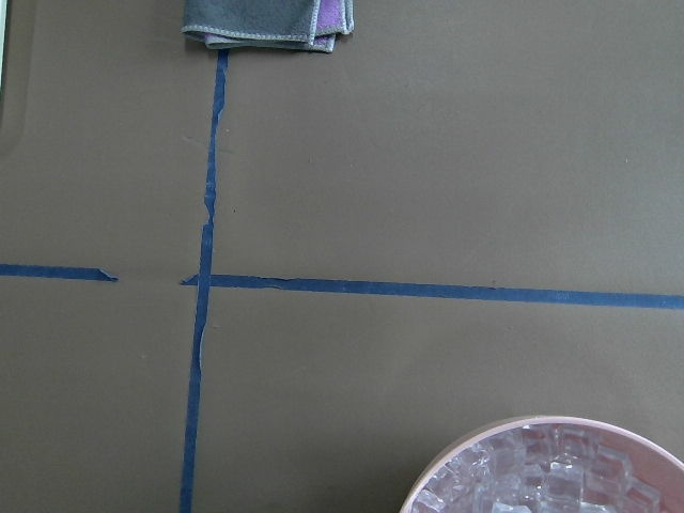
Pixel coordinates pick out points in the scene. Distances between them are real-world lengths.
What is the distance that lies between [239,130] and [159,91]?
80mm

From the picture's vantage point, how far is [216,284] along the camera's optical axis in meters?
0.404

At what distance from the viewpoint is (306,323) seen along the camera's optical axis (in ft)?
1.294

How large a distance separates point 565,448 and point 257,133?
12.87 inches

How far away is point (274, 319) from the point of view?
1.302 ft

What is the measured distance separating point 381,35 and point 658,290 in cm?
29.5

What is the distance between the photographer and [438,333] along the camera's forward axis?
384mm

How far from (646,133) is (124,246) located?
1.404ft

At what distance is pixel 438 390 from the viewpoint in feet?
1.246

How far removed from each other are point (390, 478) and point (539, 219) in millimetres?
230

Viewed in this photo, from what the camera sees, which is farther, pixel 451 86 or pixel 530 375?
pixel 451 86

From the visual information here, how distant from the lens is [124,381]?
404 millimetres

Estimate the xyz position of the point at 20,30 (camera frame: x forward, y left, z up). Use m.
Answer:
(0.442, 0.290, 0.202)

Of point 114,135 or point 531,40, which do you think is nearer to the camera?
point 531,40

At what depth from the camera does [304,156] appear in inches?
16.00

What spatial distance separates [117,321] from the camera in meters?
0.409

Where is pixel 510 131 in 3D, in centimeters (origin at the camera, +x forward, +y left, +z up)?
(39.2, -13.2, 9.8)

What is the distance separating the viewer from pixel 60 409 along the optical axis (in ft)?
1.335

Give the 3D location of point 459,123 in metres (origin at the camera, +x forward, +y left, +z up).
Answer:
(0.396, -0.093, 0.106)

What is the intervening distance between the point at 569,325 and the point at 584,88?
0.187m

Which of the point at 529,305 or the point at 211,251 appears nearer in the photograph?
the point at 529,305
